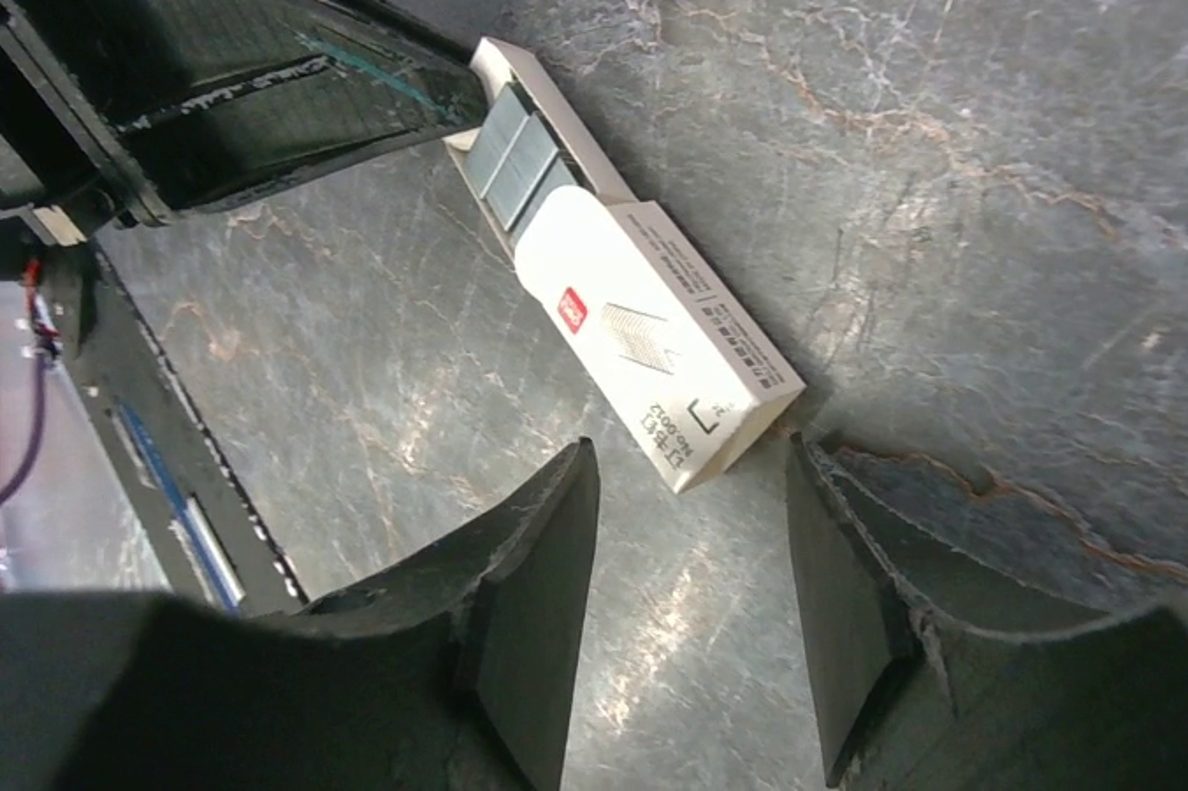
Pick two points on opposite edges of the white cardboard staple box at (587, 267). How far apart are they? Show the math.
Physical size ~ 3.4 cm
Opposite edges: (542, 304), (661, 209)
Apparent size = sqrt((661 - 542)**2 + (304 - 209)**2) = 152 px
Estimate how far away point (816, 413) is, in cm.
15.0
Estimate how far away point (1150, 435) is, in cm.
11.4
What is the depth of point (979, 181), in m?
0.12
